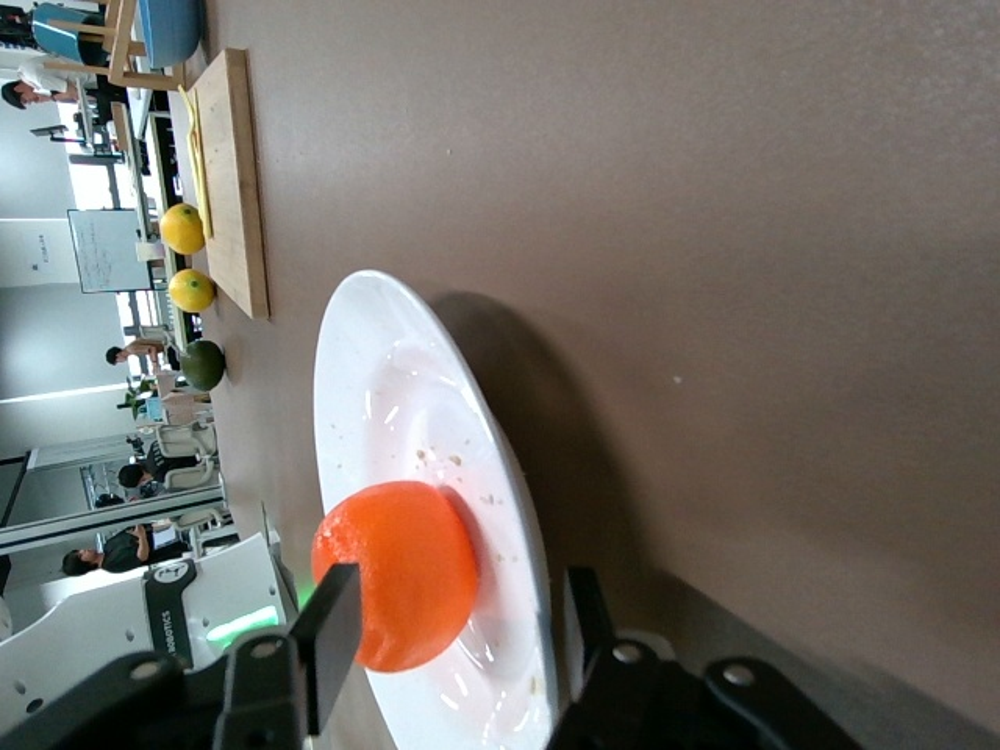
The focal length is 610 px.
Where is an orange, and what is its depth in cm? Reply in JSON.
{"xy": [400, 530], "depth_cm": 20.8}
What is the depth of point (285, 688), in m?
0.102
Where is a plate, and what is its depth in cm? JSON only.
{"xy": [400, 413], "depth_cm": 25.9}
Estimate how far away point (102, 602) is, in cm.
65.3
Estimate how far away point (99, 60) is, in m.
0.888
